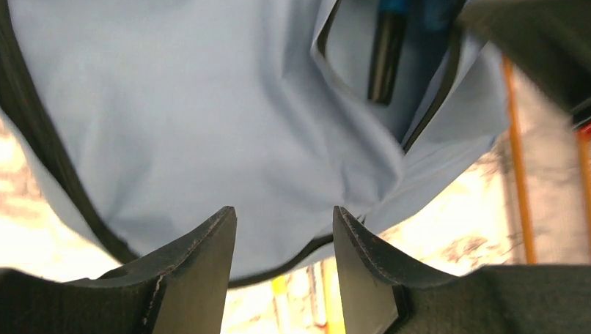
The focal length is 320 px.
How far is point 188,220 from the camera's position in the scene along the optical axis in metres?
0.23

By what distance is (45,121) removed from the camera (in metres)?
0.18

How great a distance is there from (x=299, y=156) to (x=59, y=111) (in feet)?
0.52

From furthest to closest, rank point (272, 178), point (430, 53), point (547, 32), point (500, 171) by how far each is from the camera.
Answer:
point (500, 171) > point (430, 53) > point (272, 178) > point (547, 32)

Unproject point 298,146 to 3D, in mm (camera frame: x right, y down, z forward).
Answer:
(3, -16, 249)

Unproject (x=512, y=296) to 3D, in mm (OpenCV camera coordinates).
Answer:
(23, 13, 32)

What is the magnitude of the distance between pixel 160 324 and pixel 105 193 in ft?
0.53

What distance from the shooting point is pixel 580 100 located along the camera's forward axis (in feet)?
0.52

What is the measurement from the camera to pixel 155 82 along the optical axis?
21.5 cm

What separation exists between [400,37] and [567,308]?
272mm

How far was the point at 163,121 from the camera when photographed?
221 millimetres

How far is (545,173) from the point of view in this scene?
506 millimetres

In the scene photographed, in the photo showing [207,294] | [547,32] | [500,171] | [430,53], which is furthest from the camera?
[500,171]

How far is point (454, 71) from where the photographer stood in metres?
0.19

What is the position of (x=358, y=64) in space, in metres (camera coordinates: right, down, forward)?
(0.053, -0.087, 0.269)

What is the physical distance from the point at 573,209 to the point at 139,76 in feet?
2.20

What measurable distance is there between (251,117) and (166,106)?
0.196 ft

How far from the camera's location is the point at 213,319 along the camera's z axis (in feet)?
0.35

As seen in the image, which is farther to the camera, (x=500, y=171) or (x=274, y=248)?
(x=500, y=171)

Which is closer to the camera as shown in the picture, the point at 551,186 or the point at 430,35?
the point at 430,35

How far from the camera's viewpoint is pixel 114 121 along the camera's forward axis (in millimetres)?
205

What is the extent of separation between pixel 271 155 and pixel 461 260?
1.132 feet

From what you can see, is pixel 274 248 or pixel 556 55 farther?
pixel 274 248
